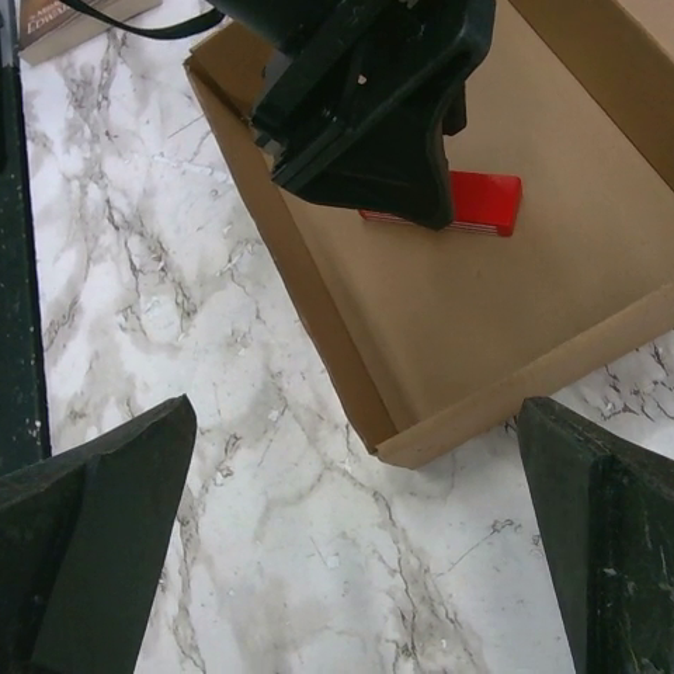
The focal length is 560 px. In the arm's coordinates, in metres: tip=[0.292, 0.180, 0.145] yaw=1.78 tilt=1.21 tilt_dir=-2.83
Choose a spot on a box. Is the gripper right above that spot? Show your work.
Box: pixel (660, 211)
Going straight down, the gripper lands at: (412, 442)
Offset right in the picture ≈ 0.117 m
Offset up in the picture ≈ 0.113 m
Picture right, in the arm's axes = (cos(yaw), sin(yaw)) = (cos(1.78), sin(1.78)) = (-0.208, 0.978)
Picture up, in the arm's axes = (-sin(yaw), cos(yaw)) = (-0.978, -0.208)
Move = offset right × picture right + offset up × picture up = 0.117 × (-0.208, 0.978) + 0.113 × (-0.978, -0.208) = (-0.135, 0.091) m
Target = tip + move = (0.292, 0.180) + (-0.135, 0.091) = (0.157, 0.271) m
Distance to move = √((-0.135)² + 0.091²) = 0.163 m
Lined up (within 0.02 m)? 0.163 ≥ 0.02, so no
